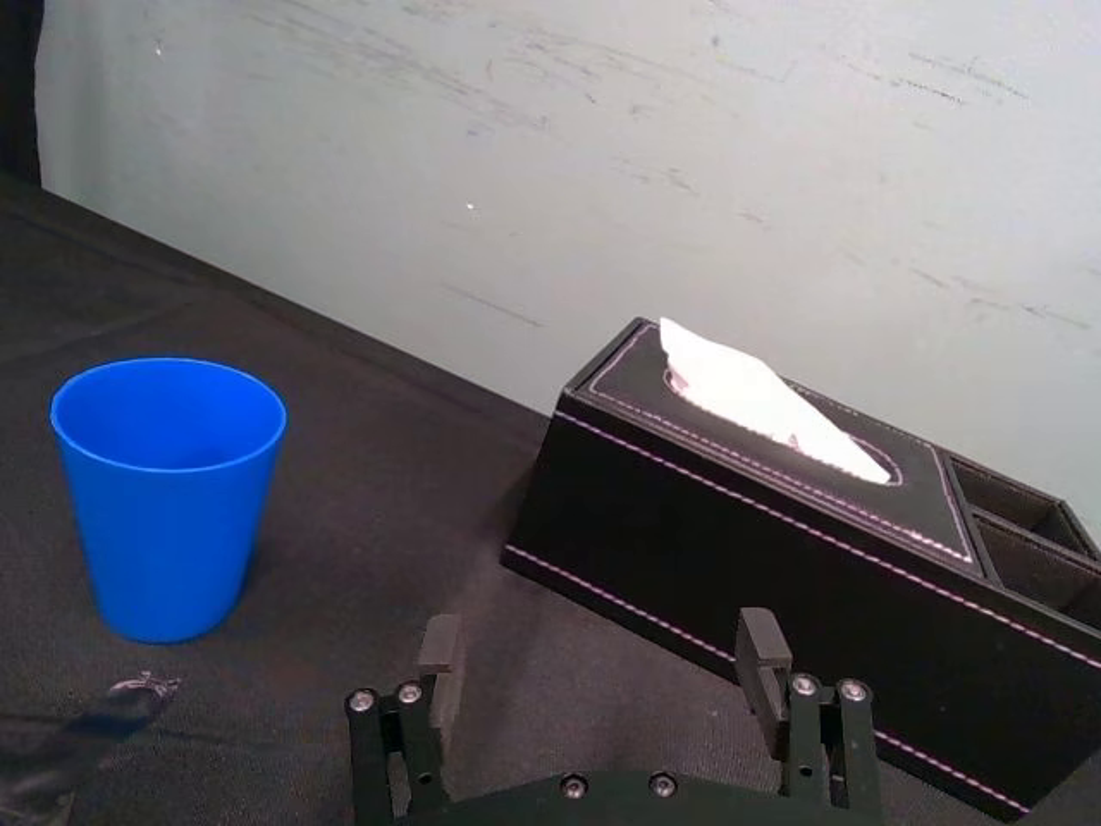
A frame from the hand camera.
For this image, determine the depth of the black leather tissue box. (Unit: mm)
245

The blue cup: how long? (Unit: mm)
94

